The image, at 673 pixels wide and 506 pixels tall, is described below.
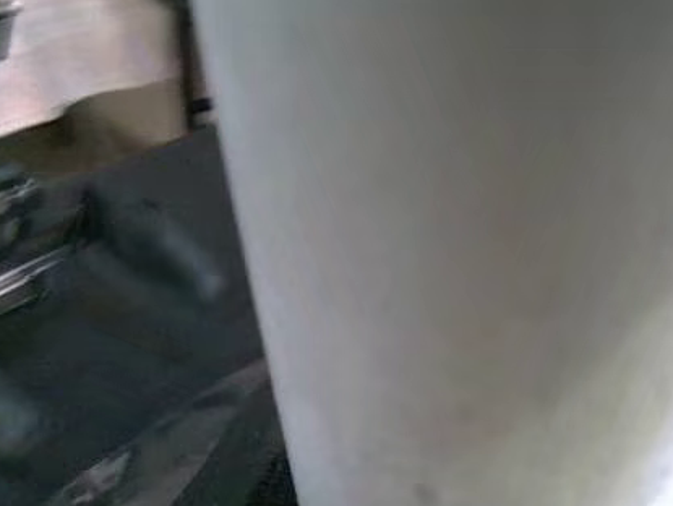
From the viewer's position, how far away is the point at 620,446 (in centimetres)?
5.0

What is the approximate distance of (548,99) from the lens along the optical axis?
0.121 ft

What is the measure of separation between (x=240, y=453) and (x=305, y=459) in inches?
0.60

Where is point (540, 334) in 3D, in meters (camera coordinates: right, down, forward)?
(0.014, 0.006, 0.045)

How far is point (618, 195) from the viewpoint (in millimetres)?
39

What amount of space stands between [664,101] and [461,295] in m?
0.017

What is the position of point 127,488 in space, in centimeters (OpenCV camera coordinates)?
(-7.4, 8.4, 23.7)

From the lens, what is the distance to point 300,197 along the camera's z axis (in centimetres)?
4.6

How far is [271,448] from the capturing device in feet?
0.226

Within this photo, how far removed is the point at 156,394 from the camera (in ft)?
0.864

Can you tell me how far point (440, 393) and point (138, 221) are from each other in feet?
0.623

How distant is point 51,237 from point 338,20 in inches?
8.85

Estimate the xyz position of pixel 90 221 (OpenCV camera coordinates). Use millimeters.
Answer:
(-86, -11, 240)

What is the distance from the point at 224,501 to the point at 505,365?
0.033 m

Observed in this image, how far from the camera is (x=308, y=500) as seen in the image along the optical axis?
5.9 centimetres

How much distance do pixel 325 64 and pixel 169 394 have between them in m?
0.242

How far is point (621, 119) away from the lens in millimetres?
37

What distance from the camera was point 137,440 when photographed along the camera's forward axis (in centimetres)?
25.1
